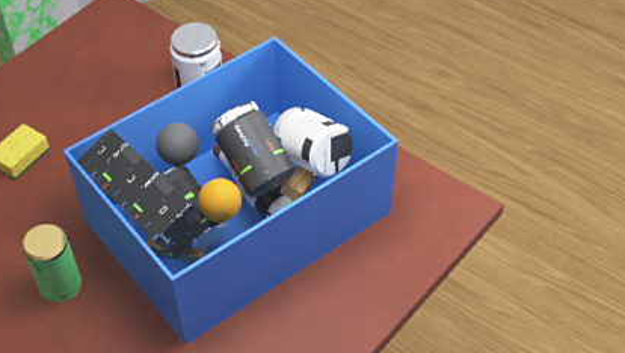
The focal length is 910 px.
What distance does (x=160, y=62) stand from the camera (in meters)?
1.73

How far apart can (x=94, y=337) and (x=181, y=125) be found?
1.136 ft

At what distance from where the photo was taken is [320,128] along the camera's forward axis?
1.36 meters

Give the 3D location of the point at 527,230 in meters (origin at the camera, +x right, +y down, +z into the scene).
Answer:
(0.600, 0.152, 2.621)

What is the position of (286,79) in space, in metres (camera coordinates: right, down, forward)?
(-0.045, -0.163, 1.548)

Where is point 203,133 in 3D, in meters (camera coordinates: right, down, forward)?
(-0.185, -0.073, 1.539)

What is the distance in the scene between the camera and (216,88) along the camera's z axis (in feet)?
4.89

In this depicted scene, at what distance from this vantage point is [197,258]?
55.55 inches

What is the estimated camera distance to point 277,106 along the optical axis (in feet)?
5.34

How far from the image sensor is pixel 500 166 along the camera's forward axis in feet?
9.10

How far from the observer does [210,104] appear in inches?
59.32

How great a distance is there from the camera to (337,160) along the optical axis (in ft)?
4.57

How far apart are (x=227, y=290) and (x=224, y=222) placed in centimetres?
12.2

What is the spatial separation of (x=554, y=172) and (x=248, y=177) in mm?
1615

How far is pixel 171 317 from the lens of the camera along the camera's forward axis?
1.32 m

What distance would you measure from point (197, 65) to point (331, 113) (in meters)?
0.28
